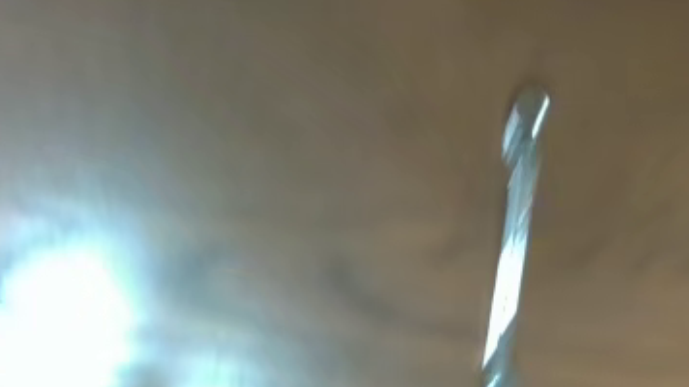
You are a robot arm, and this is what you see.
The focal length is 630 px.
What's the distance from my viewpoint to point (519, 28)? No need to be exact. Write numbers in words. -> Thirty centimetres
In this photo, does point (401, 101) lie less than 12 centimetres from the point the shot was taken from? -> No
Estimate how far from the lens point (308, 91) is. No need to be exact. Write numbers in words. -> Thirty centimetres
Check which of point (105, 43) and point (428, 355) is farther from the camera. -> Point (428, 355)
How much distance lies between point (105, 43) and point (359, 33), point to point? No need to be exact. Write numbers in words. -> Eleven centimetres
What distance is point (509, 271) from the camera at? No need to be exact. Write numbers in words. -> Thirty-two centimetres
